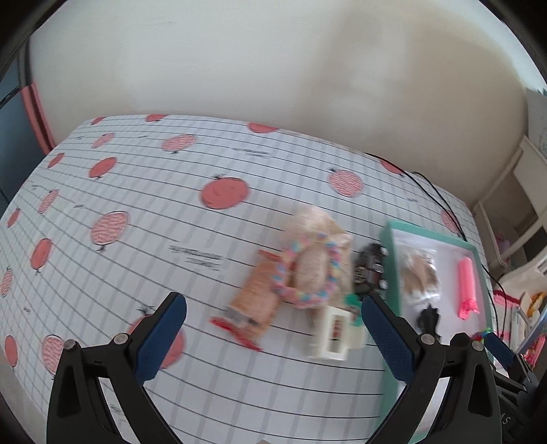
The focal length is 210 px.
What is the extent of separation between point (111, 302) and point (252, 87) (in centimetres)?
49.7

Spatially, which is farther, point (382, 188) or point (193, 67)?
point (193, 67)

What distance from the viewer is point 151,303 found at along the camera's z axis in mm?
195

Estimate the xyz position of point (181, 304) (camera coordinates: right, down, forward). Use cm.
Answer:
(-4.6, 3.6, 9.6)

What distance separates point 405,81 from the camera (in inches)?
11.13

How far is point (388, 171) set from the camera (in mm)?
373

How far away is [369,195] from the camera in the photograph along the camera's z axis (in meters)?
0.323

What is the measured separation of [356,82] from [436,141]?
0.789 feet

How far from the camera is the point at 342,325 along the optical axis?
0.183 metres

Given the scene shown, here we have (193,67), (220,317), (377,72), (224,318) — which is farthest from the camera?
(193,67)

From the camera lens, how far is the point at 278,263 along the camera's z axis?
0.646 feet

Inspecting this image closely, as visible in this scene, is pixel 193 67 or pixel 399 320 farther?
pixel 193 67

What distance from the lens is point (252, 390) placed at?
0.161m

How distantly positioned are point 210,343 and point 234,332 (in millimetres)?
30

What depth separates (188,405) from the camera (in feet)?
0.464

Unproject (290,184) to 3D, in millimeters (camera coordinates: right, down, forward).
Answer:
(27, -76, 314)

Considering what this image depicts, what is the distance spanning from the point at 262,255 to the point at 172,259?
10.8cm
